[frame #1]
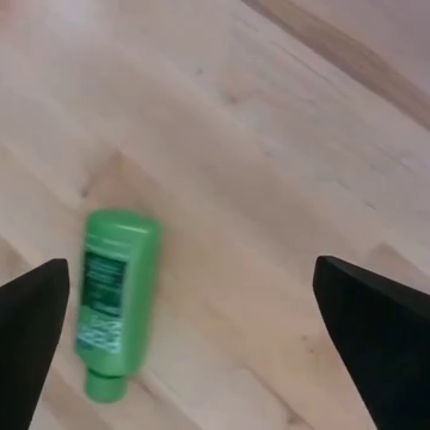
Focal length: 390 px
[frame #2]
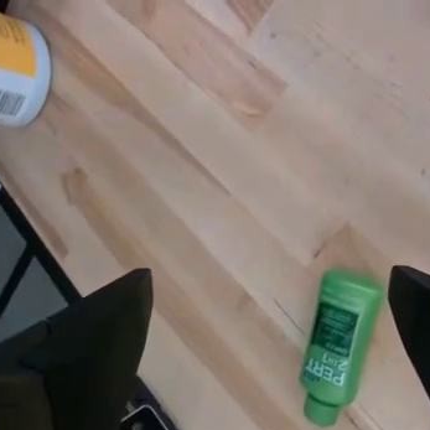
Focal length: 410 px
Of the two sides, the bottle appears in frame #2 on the right.
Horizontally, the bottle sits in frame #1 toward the left.
